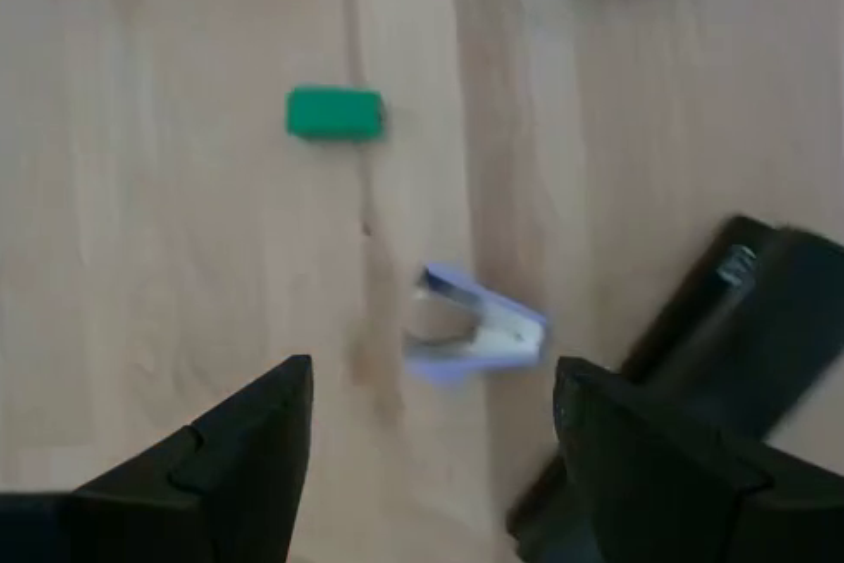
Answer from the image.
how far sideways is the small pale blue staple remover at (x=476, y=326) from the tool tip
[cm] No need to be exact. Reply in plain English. Centering the tool tip on the small pale blue staple remover at (x=476, y=326) calls for a sideways translation of 3 cm right.
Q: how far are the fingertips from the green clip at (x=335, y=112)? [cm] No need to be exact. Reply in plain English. The distance from the fingertips to the green clip at (x=335, y=112) is 15 cm.
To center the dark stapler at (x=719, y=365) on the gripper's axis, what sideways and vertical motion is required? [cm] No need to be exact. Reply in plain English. To center the dark stapler at (x=719, y=365) on the tool axis, the gripper moves 10 cm right and 3 cm down.
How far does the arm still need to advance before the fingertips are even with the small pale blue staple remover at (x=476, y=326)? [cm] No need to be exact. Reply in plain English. To be level with the small pale blue staple remover at (x=476, y=326), the gripper must still advance 11 cm.
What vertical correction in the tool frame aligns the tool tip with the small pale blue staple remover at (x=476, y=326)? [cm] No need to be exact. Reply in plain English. For the arm to point straight at the small pale blue staple remover at (x=476, y=326), its up/down shift in the tool frame is 4 cm down.
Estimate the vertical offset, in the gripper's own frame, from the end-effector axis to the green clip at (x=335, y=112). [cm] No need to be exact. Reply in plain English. In gripper coordinates, the vertical correction needed to align with the green clip at (x=335, y=112) is 4 cm up.
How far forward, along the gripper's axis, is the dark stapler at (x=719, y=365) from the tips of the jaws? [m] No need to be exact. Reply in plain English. Along the tool axis, the dark stapler at (x=719, y=365) sits beyond the tool tip by 0.06 m.
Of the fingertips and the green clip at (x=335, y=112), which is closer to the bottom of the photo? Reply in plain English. The fingertips are closer to the bottom edge than the green clip at (x=335, y=112).
